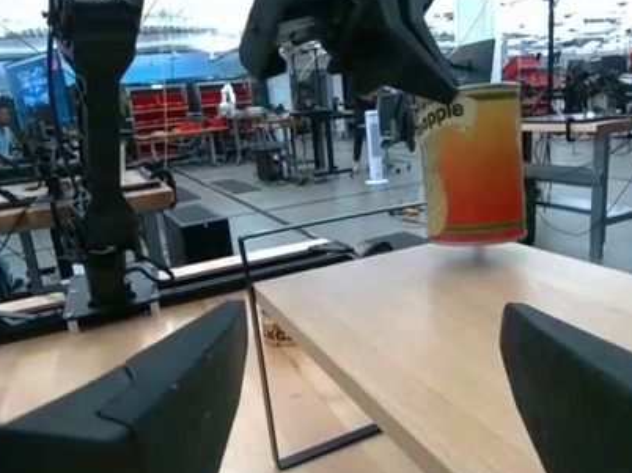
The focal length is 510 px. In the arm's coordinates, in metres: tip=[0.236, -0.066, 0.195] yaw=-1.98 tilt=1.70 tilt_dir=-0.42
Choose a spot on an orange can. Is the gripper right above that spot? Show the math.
Orange can: at (470, 162)
Going straight down, the gripper lands: below the image
Offset right in the image ~ 0.084 m
Offset up in the image ~ 0.227 m
Image right, in the arm's axes = (cos(yaw), sin(yaw)) = (cos(-1.98), sin(-1.98)) = (-0.398, -0.917)
Image up, in the arm's axes = (-sin(yaw), cos(yaw)) = (0.917, -0.398)
Move = offset right * image right + offset up * image up = 0.084 * (-0.398, -0.917) + 0.227 * (0.917, -0.398) = (0.175, -0.167) m
New position = tip + move = (0.236, -0.066) + (0.175, -0.167) = (0.411, -0.233) m
Distance to move = sqrt(0.175**2 + (-0.167)**2) = 0.242 m
Lined up (within 0.02 m)? 0.242 >= 0.02, so no
